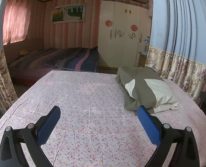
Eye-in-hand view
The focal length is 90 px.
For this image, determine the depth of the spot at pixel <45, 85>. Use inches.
I'd estimate 17.6 in.

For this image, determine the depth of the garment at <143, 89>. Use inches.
I'd estimate 14.1 in.

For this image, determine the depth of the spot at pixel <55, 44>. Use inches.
I'd estimate 116.8 in.

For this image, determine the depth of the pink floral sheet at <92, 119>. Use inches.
I'd estimate 11.6 in.

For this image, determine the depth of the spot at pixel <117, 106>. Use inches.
I'd estimate 14.5 in.

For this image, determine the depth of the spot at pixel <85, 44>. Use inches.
I'd estimate 119.8 in.

